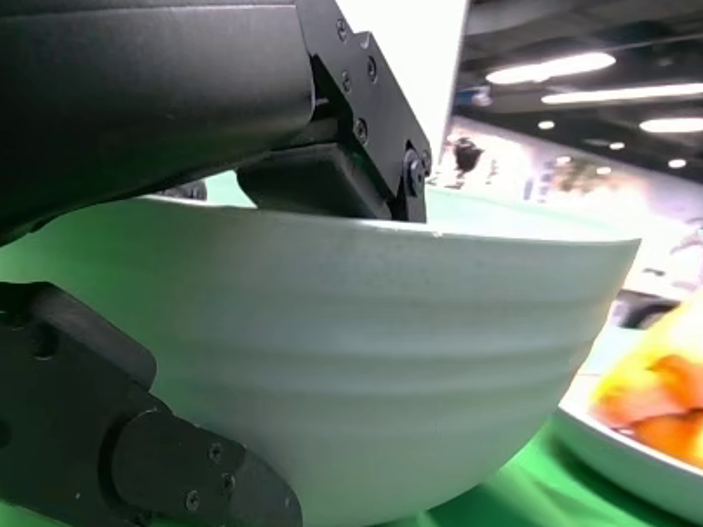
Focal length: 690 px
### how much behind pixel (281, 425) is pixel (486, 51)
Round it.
552 centimetres.

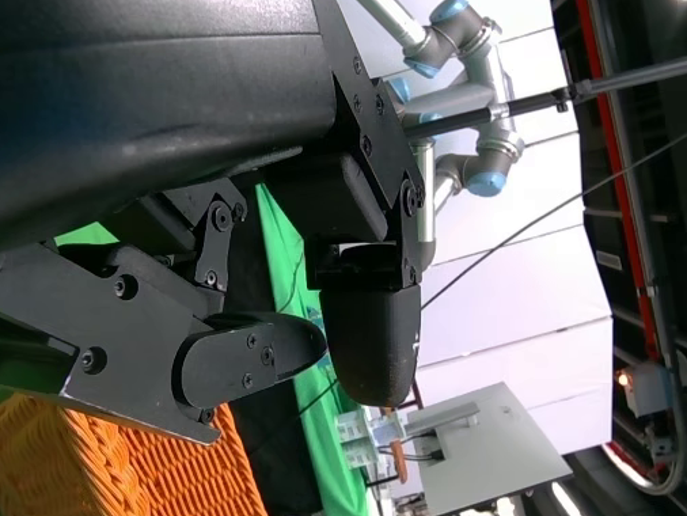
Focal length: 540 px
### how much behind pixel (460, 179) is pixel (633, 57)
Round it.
136 centimetres.

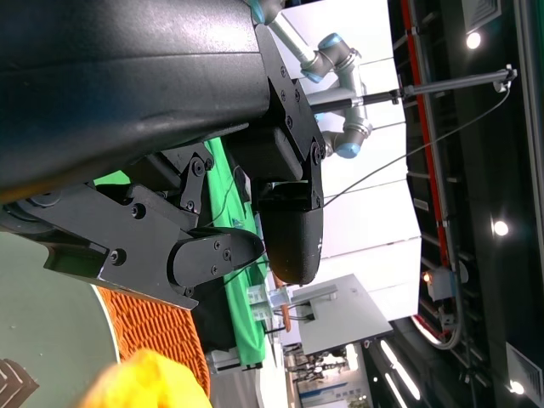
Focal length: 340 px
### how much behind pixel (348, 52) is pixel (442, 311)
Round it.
288 centimetres.

